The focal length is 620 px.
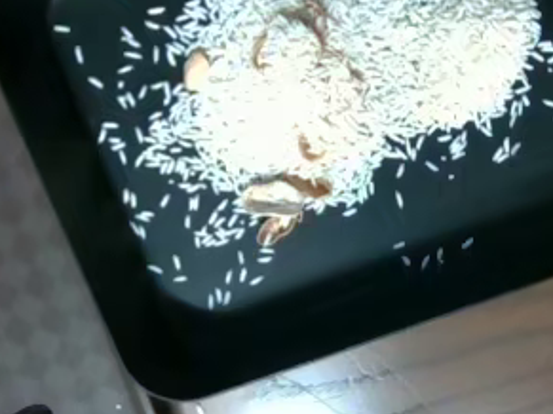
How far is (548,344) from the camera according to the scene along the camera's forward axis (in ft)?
0.880

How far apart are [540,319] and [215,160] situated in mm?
162

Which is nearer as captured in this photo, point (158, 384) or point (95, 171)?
point (158, 384)

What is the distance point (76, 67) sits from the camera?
273mm

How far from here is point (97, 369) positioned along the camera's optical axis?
29.0 centimetres

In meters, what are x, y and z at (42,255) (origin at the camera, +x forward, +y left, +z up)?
(0.285, 0.103, -0.022)

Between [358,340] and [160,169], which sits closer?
[358,340]

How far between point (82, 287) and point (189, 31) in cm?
12.2

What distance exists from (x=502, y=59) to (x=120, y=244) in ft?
0.591

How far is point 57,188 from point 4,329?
3.29 inches

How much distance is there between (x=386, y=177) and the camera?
263mm

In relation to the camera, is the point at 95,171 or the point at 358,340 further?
the point at 95,171

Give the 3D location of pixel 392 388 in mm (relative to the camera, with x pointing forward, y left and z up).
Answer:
(279, -54, -84)

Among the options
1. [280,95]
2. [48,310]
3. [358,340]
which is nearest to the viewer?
[358,340]

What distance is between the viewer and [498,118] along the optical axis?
0.255 m

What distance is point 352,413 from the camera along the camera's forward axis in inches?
11.13

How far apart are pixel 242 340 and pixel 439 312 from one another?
3.57 inches

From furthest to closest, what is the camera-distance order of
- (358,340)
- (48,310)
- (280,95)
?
(48,310) > (280,95) > (358,340)

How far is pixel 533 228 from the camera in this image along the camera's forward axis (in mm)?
259

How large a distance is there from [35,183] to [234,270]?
0.311 feet

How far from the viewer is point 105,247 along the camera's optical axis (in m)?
0.267

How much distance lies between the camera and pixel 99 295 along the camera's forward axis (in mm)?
253

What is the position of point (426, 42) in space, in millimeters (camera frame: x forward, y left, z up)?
(253, -62, 68)
